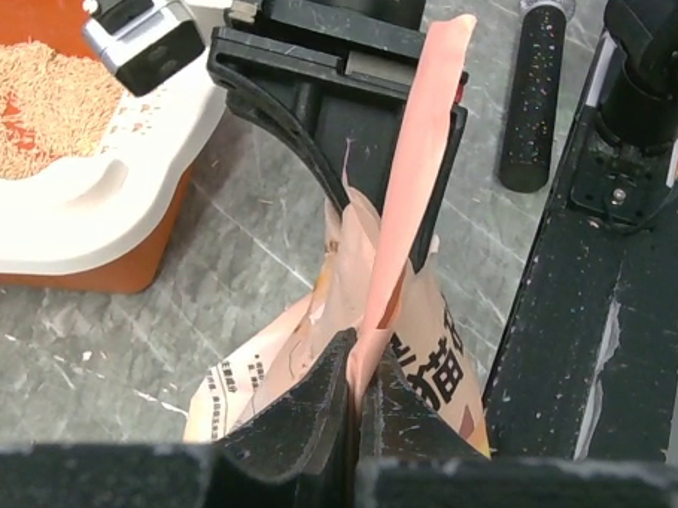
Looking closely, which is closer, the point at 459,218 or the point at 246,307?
the point at 246,307

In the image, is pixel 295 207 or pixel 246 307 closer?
pixel 246 307

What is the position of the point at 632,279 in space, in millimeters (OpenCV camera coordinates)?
(214, 18, 407)

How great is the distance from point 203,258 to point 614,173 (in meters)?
0.324

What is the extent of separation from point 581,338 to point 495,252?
8.9cm

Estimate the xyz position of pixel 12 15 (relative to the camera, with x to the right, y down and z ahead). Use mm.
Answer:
(-272, -199, 517)

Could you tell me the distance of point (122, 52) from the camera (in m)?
0.248

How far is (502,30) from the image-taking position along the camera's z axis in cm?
56.5

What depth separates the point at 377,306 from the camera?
116 millimetres

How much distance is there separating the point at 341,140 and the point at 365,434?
0.560 ft

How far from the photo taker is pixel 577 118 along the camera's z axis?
19.78 inches

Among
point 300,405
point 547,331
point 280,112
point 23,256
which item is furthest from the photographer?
point 547,331

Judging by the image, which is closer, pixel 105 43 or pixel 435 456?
pixel 435 456

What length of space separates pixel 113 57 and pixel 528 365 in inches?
11.77

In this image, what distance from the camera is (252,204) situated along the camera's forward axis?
1.525 feet

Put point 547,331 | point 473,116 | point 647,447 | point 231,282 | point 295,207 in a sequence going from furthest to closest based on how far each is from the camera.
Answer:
point 473,116 > point 295,207 > point 231,282 > point 547,331 > point 647,447

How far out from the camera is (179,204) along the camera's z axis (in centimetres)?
44.2

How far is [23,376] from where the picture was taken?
39.8 cm

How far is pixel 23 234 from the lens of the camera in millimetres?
315

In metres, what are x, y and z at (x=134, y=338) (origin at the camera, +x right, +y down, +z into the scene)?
(-0.139, 0.059, 0.409)

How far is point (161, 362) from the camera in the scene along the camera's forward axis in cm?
39.8

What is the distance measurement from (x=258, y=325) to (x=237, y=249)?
0.216 feet

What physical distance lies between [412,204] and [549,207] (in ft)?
1.220
